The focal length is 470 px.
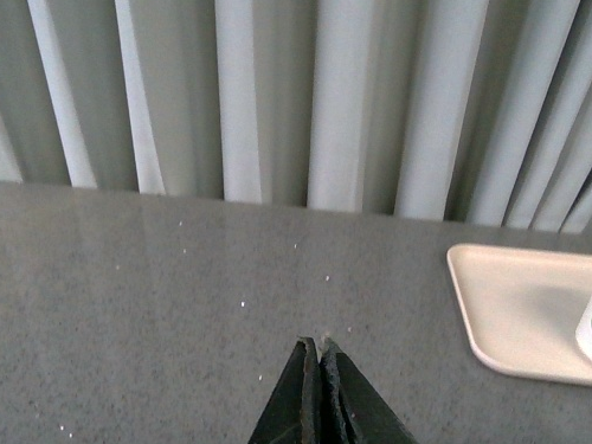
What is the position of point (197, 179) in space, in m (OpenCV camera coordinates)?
(-0.157, -0.067, 0.746)

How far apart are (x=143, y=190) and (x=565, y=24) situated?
593 millimetres

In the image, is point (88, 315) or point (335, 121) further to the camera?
point (335, 121)

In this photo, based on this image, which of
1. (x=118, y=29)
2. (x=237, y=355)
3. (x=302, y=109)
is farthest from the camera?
(x=302, y=109)

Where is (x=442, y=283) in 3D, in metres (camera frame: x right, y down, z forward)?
(0.170, 0.072, 0.556)

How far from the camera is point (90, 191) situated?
0.74 m

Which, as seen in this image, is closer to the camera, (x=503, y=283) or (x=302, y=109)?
(x=503, y=283)

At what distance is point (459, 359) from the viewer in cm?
44.4

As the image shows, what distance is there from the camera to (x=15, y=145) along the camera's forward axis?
742 millimetres

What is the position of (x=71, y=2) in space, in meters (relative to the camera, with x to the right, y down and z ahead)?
(-0.288, -0.280, 0.606)

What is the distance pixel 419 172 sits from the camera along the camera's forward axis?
669mm

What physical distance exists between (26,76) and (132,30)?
0.23 meters

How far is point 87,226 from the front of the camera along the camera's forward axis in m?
0.64

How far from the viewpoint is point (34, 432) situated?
1.121ft

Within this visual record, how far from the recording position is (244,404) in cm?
38.0

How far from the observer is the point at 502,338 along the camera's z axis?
47.2 centimetres

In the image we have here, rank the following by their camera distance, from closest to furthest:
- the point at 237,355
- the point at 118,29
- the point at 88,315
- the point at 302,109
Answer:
the point at 237,355, the point at 88,315, the point at 118,29, the point at 302,109

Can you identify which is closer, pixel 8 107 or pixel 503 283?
pixel 503 283

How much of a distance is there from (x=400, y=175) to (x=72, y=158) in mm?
502

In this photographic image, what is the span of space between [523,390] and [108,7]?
649 millimetres

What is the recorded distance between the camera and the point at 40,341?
1.417 ft

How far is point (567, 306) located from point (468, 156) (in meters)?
0.25

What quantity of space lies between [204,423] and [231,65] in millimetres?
437
